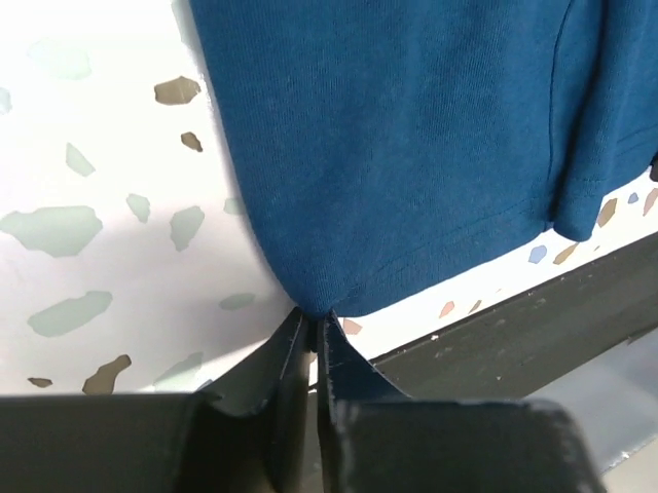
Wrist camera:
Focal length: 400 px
Question: Of the two, point (455, 259) and point (526, 63), which is closest to the camera?
Answer: point (526, 63)

Question: Compute the depth of point (365, 263) in camera coordinates. Report lengths in centimeters.
Answer: 14 cm

Question: How far would I have to move to get from point (365, 263) to point (269, 107) in a straight line? Report lengths in centimeters.
Answer: 6 cm

Question: the camera and point (22, 331) less than 20 cm apart? True or false?
Answer: true

Question: camera to point (269, 107) distance pls
Report lengths in centimeters.
Answer: 10 cm

Question: In this picture, how far from the camera is point (98, 68)? Report lengths in centimeters.
Answer: 8 cm

